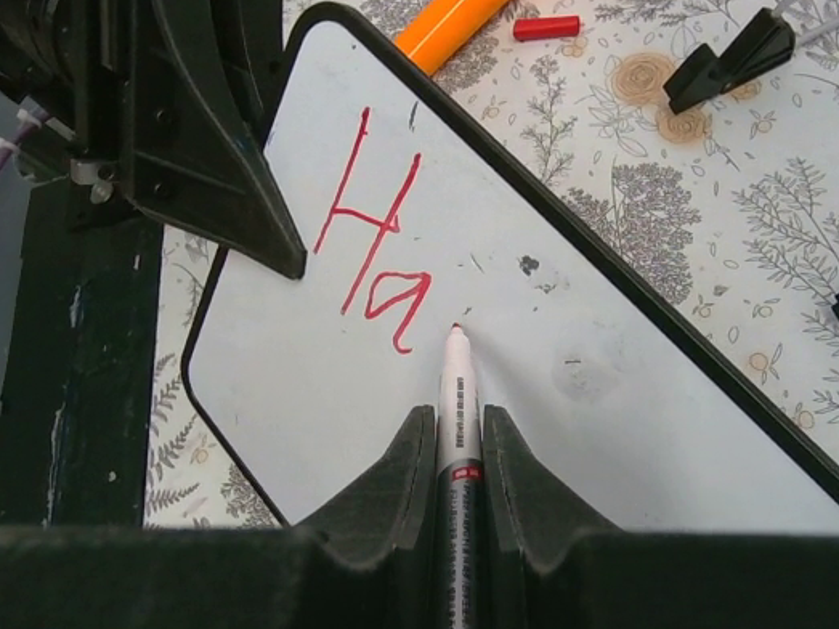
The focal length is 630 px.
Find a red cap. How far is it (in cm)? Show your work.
Location: (541, 28)
Edges: (513, 30), (579, 25)
Size in the image = sqrt((579 - 513)^2 + (30 - 25)^2) = 66 px
True size: about 4.2 cm
Depth = focal length * true size / size in the image = 630 * 4.2 / 66 = 40.1 cm
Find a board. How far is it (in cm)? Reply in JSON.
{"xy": [427, 227], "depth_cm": 20.1}
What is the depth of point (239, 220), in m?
0.240
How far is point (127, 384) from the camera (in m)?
0.404
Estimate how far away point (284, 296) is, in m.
0.251
